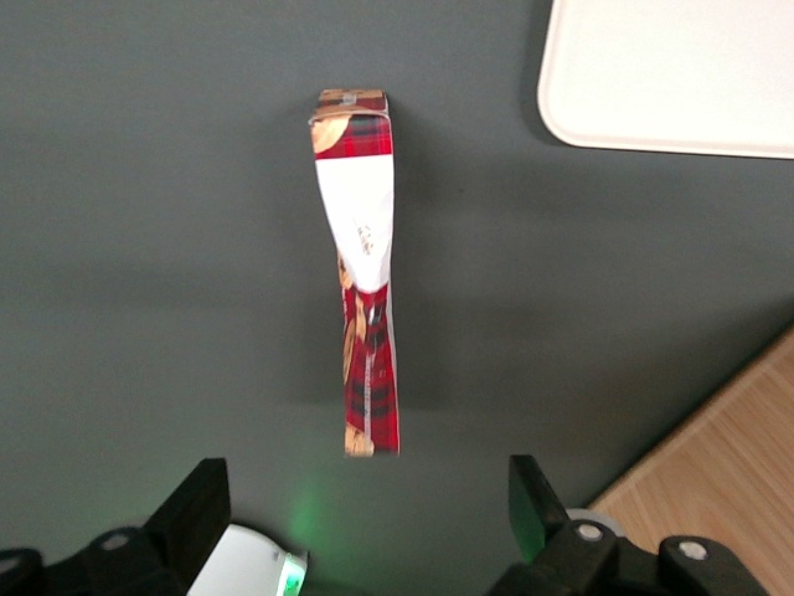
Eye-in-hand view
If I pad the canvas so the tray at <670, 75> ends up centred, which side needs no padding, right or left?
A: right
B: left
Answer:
B: left
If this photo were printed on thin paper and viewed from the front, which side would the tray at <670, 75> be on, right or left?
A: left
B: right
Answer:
B: right
